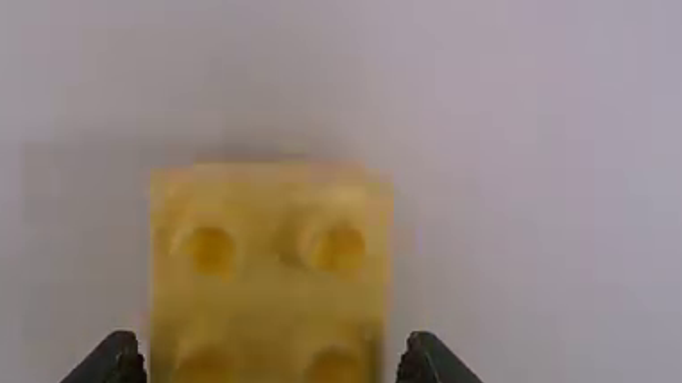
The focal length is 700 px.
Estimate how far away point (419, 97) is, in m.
0.12
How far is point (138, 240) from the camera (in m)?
0.13
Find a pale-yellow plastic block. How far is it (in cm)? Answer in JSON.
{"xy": [269, 253], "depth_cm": 9.3}
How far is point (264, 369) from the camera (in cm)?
9.3
